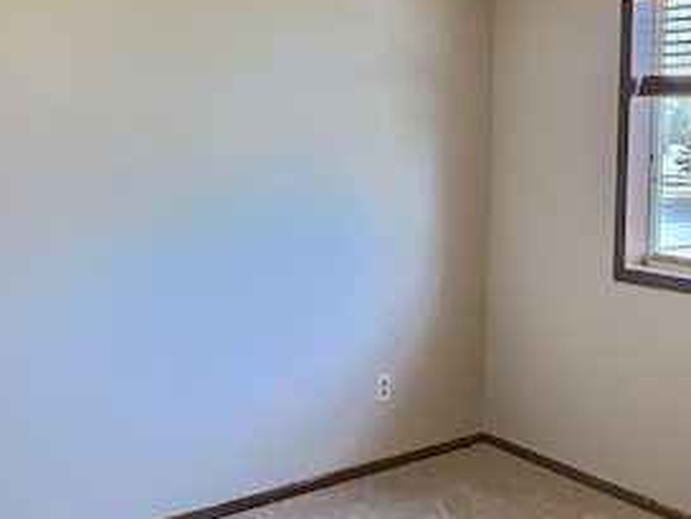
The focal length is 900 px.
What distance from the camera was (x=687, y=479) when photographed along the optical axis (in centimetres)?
323

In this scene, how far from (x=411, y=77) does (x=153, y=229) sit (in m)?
1.24

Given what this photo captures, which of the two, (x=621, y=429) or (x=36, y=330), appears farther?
(x=621, y=429)

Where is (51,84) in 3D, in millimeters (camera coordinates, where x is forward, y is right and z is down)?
(2753, -892, -538)

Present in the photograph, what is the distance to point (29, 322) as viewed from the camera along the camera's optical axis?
283cm

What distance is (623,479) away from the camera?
11.3 ft

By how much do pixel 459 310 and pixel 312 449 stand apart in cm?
89

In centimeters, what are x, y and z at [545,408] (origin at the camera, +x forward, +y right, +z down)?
(377, 84, 61)

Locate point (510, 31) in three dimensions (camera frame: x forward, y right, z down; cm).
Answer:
(373, 70, -98)

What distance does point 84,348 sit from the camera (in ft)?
9.68

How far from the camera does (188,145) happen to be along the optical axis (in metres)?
3.06

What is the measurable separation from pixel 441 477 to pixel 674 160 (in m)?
1.55

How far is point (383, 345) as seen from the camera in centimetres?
368

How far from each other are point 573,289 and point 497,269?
0.43m

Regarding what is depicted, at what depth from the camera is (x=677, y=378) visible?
3.23 meters

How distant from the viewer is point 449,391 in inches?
155

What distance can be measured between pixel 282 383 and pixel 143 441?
0.55 meters

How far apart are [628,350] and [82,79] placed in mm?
2180

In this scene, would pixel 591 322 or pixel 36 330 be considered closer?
pixel 36 330

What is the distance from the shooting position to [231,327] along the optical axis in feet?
10.7
